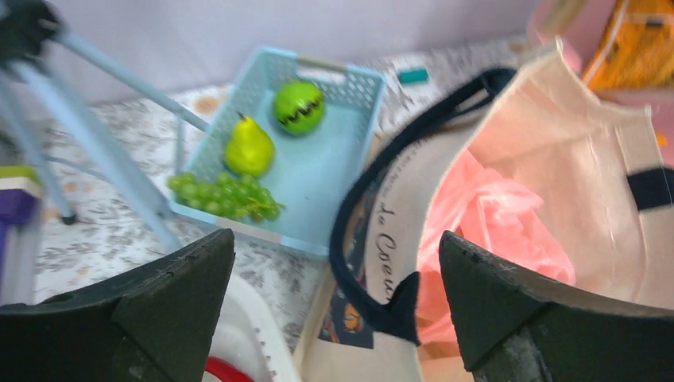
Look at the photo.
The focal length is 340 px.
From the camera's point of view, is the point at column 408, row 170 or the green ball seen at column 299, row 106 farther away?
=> green ball seen at column 299, row 106
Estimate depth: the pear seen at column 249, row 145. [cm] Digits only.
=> 45.6
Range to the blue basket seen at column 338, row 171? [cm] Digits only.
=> 52.2
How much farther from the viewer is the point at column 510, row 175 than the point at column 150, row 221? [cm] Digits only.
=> 9.9
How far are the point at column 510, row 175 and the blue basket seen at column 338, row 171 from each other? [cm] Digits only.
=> 23.7
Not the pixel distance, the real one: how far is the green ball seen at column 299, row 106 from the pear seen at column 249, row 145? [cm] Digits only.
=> 9.4
